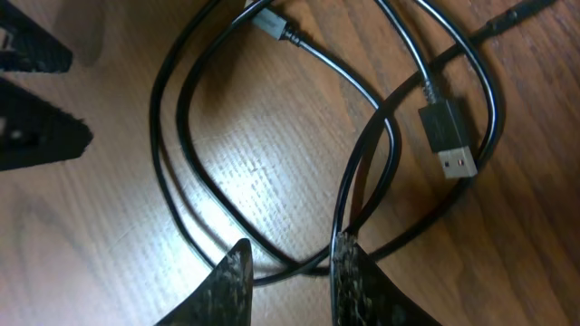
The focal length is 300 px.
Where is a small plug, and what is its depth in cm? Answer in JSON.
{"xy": [441, 119], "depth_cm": 12.2}
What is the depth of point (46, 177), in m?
0.198
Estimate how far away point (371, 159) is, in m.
0.142
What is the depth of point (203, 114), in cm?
16.4
